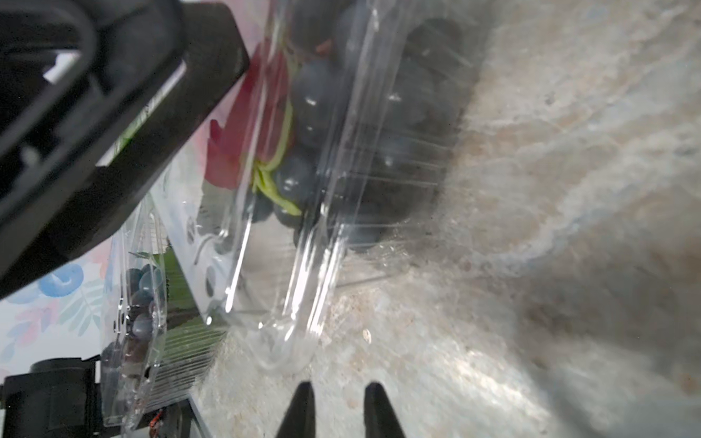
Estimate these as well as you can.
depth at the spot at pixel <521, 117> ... 0.12 m.
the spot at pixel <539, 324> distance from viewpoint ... 0.12 m.
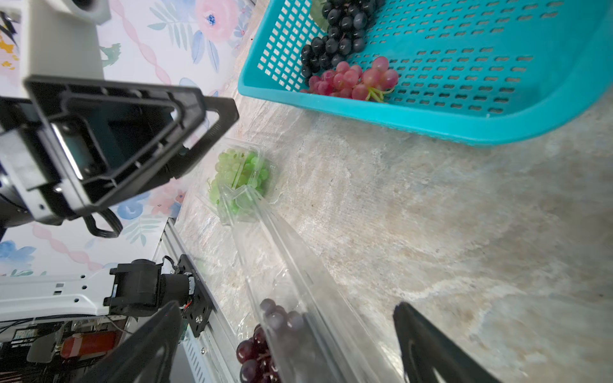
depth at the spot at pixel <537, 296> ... 0.16 m.
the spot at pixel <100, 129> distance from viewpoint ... 0.12 m.
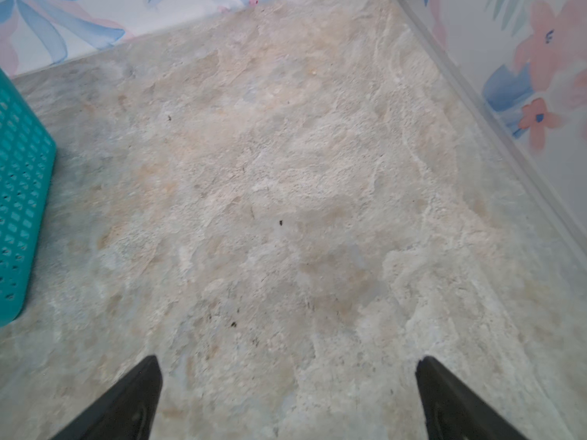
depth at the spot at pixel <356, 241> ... 0.25 m.
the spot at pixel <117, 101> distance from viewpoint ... 0.36 m.
